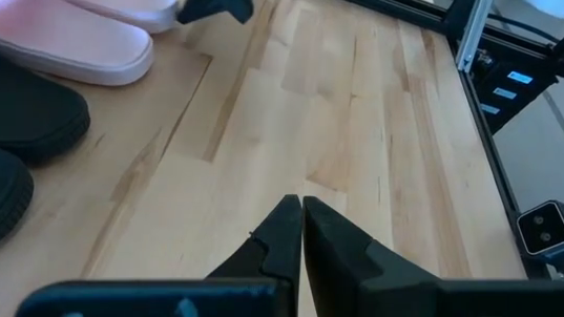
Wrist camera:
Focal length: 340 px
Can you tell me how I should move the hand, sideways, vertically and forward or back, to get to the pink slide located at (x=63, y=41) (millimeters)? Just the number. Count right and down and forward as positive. [-216, -43, +253]
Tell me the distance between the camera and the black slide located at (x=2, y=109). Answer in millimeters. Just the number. 268
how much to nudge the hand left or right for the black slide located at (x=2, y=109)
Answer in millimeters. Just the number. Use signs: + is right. -224
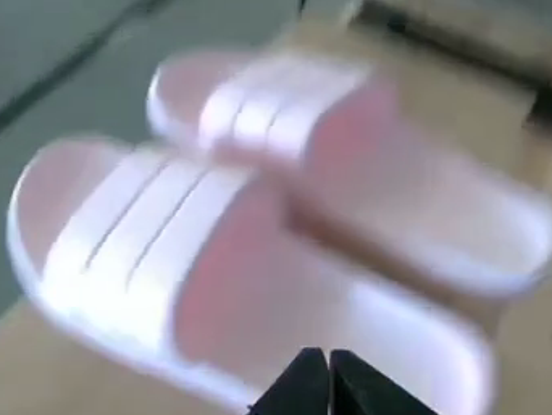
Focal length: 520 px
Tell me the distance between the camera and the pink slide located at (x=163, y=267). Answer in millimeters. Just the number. 212
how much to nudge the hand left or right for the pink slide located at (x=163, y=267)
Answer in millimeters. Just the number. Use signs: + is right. -58
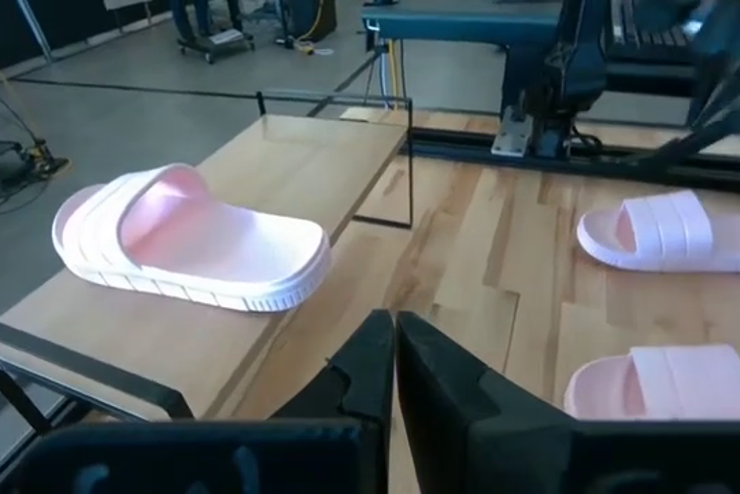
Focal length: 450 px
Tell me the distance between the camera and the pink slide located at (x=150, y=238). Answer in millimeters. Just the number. 340
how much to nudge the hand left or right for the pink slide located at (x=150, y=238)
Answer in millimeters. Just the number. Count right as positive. -167
